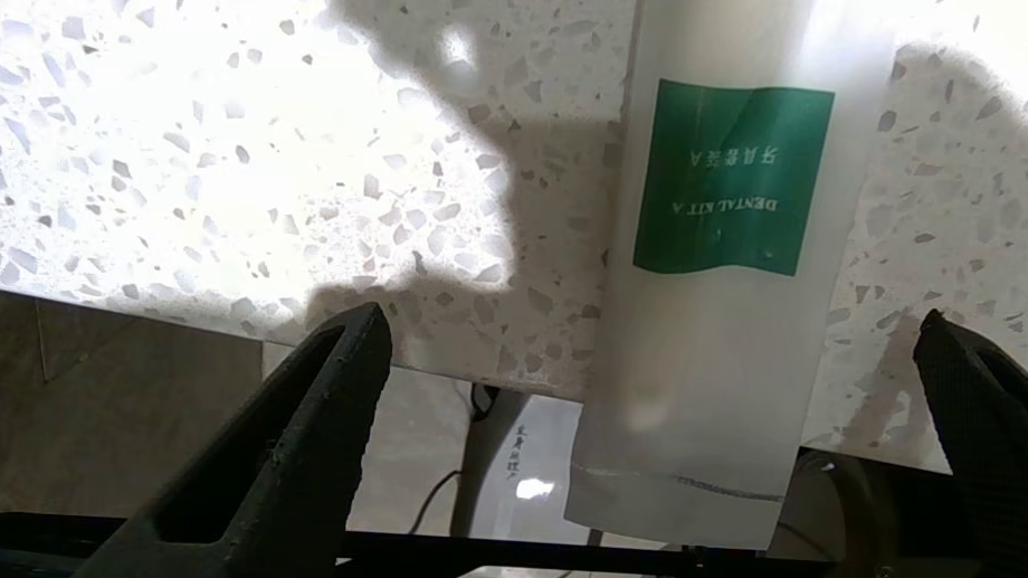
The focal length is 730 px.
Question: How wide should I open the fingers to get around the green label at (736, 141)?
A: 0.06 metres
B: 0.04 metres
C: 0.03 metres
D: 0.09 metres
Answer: C

